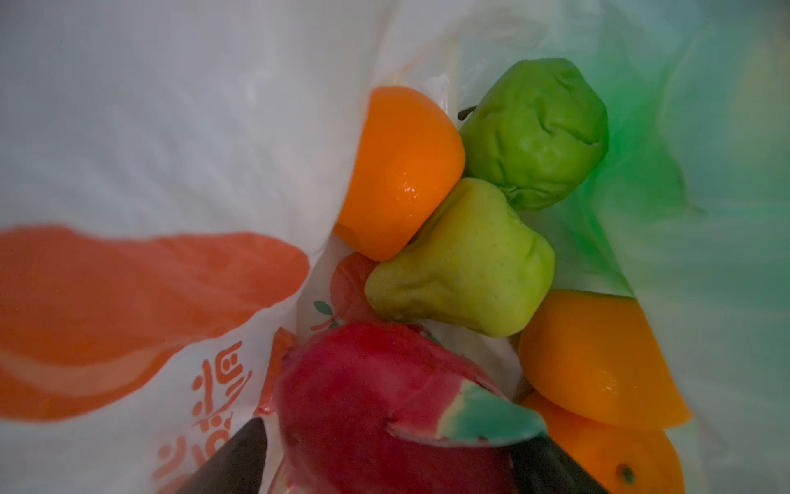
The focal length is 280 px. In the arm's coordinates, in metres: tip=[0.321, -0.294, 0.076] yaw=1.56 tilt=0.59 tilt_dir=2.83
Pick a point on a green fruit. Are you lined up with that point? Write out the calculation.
Green fruit: at (538, 133)
Spot straight below the gripper: (382, 430)
Gap right in the picture ≈ 0.066 m
Gap up in the picture ≈ 0.104 m
Picture right, in the arm's axes = (cos(yaw), sin(yaw)) = (cos(1.56), sin(1.56)) = (0.011, 1.000)
Picture up, in the arm's axes = (-sin(yaw), cos(yaw)) = (-1.000, 0.011)
Move = gap right × picture right + gap up × picture up = 0.066 × (0.011, 1.000) + 0.104 × (-1.000, 0.011) = (-0.103, 0.067) m
Goal = tip + move = (0.321, -0.294) + (-0.103, 0.067) = (0.218, -0.227) m
Distance to move = √((-0.103)² + 0.067²) = 0.123 m
Lined up (within 0.02 m)? 0.123 ≥ 0.02, so no
